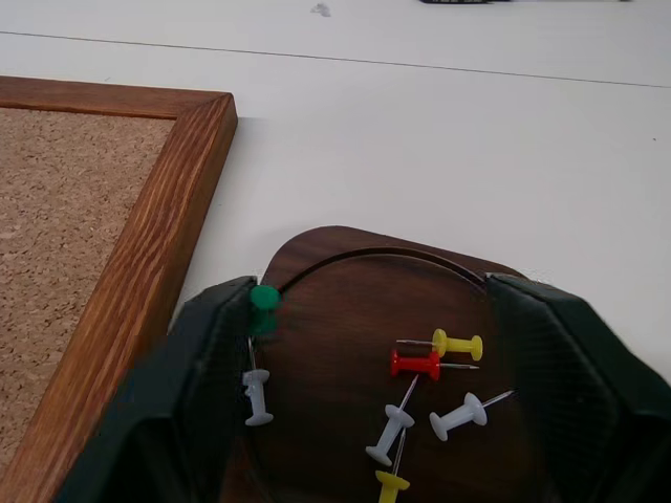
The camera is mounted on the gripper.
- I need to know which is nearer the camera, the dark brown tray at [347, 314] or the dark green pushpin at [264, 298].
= dark green pushpin
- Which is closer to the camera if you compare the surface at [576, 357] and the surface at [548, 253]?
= surface at [576, 357]
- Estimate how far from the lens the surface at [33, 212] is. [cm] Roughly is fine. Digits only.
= 14
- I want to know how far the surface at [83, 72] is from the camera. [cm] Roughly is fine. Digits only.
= 21
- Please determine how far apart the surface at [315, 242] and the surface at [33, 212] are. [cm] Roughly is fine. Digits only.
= 10
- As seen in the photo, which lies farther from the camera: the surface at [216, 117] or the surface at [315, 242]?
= surface at [216, 117]
